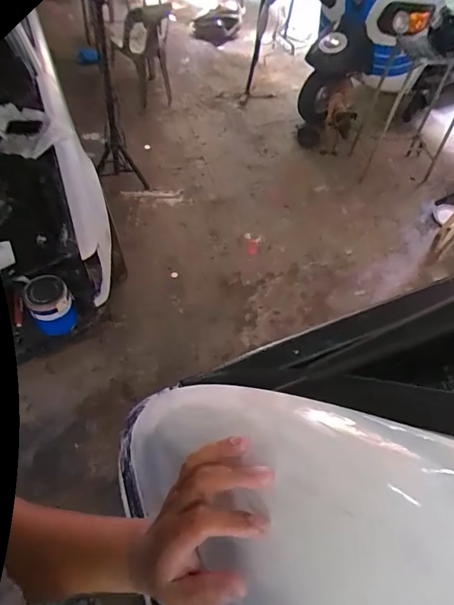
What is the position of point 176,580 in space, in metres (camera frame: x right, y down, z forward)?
(-0.037, 0.206, 0.310)

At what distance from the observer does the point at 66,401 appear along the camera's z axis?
7.166ft

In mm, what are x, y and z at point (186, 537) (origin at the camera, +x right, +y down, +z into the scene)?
(-28, 164, 293)

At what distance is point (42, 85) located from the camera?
228.9cm

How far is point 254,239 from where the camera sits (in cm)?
282.1

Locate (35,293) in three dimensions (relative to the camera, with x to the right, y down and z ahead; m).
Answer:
(-0.793, -0.038, 1.737)

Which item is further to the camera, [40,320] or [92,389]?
[92,389]

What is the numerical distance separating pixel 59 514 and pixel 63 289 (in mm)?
1433

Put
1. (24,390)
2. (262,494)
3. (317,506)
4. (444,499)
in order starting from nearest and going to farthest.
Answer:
(444,499), (317,506), (262,494), (24,390)

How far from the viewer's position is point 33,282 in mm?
1747

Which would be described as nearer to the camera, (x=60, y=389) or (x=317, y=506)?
(x=317, y=506)

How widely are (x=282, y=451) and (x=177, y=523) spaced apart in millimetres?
94

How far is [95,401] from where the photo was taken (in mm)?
2158

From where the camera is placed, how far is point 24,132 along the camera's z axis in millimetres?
2063

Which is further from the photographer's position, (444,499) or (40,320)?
(40,320)

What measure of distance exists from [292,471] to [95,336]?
2233 millimetres

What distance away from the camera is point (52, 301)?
1.707 metres

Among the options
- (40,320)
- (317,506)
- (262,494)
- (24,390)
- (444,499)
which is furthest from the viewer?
(24,390)

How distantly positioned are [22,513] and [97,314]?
156.2cm

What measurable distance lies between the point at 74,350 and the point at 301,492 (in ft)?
7.078

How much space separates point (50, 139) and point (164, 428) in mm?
1990

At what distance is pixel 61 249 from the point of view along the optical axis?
1.794 meters

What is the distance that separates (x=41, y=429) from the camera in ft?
6.552
